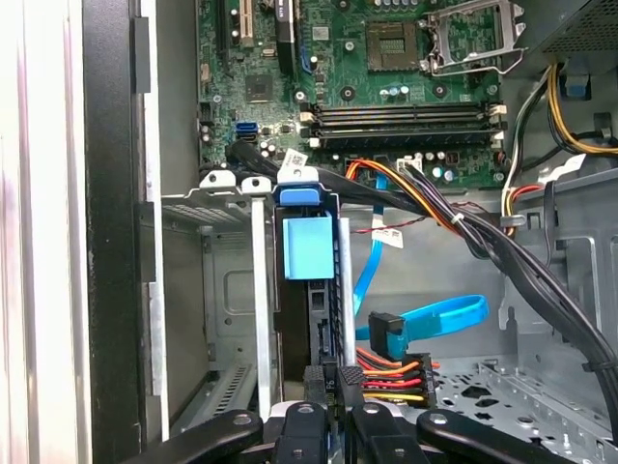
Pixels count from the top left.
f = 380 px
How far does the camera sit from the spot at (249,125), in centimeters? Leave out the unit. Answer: 30.0
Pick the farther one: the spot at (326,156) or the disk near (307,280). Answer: spot at (326,156)
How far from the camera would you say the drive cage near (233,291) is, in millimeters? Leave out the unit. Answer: 315
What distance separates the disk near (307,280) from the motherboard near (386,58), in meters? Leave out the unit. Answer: 0.226
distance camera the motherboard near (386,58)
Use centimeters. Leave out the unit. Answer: 30.9
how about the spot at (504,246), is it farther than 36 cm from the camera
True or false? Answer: false
